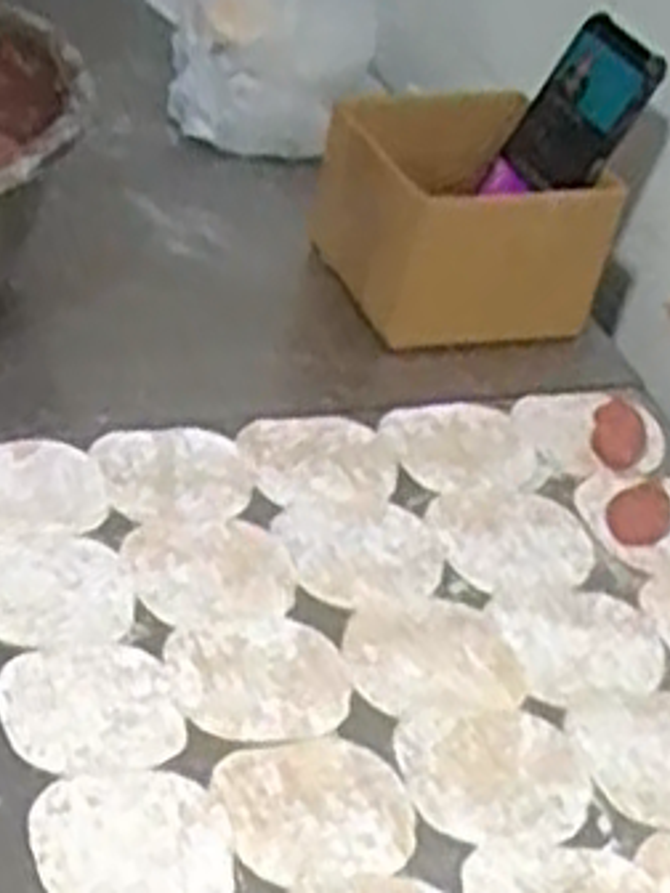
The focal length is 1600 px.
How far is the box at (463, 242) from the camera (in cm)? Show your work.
Edges: (307, 220), (620, 220)
Physical size ≈ 19.0 cm
Size in pixels = 620 - 307 = 313 px
Depth = focal length × physical size / size in pixels = 1600 × 19.0 / 313 = 97.1 cm
